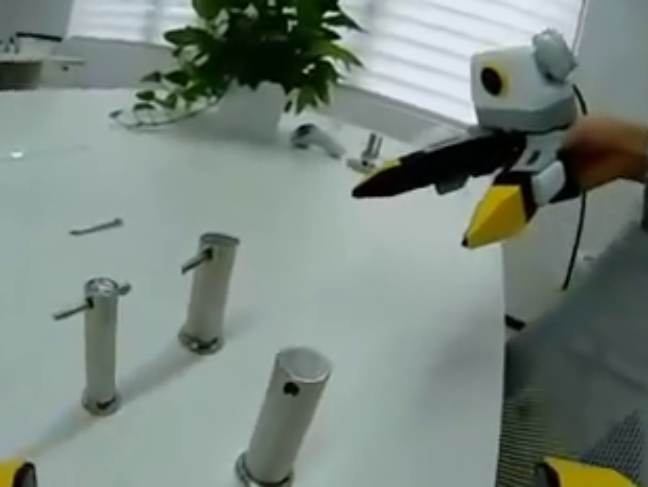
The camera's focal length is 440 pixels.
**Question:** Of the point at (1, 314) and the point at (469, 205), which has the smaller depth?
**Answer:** The point at (1, 314)

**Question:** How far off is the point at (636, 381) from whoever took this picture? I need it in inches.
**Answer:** Around 9.5in

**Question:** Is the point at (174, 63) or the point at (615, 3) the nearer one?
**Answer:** The point at (615, 3)

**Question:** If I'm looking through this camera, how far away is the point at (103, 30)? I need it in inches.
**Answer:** Around 125.3in

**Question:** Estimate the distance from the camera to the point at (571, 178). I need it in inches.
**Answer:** Around 12.4in

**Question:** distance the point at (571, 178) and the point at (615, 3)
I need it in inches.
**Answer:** Around 94.8in

